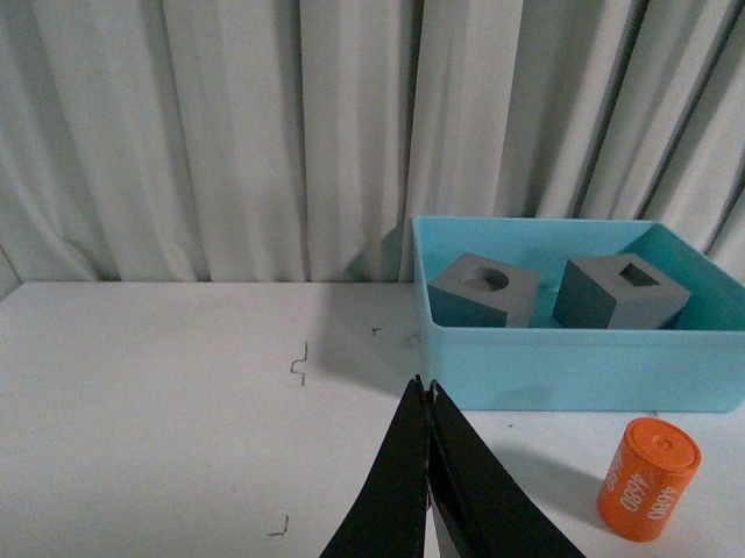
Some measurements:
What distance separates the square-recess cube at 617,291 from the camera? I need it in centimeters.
46.7 cm
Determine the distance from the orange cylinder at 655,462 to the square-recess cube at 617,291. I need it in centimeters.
21.3 cm
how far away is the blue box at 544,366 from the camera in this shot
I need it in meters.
0.402 m
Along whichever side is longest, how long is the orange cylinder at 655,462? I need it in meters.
0.089 m
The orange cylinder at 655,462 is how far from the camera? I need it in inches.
11.7 in
